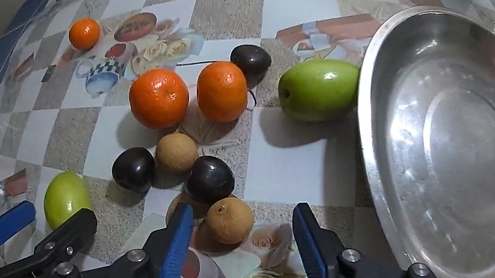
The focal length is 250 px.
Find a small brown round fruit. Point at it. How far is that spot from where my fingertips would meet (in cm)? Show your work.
Where the fingertips would meet: pixel (242, 213), depth ≈ 12.9 cm
Small brown round fruit: pixel (229, 218), depth ≈ 12.0 cm
Ahead = object depth - fingertip depth = 12.0 - 12.9 = -0.9 cm
Right of the fingertips ≈ -0.7 cm
Down from the fingertips ≈ 0.0 cm
Distance = √(ahead² + right² + down²) = √((-0.9)² + (-0.7)² + 0.0²) = 1.1 cm
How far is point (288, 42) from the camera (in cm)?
17.5
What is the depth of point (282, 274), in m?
0.125
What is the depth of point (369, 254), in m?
0.120
